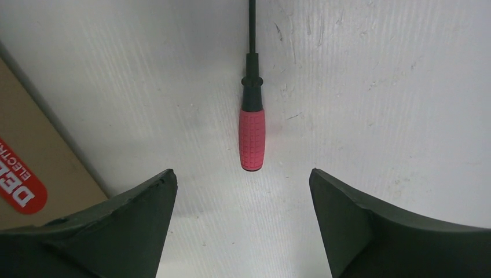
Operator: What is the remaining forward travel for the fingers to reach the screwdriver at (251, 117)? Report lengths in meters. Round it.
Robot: The screwdriver at (251, 117): 0.06 meters.
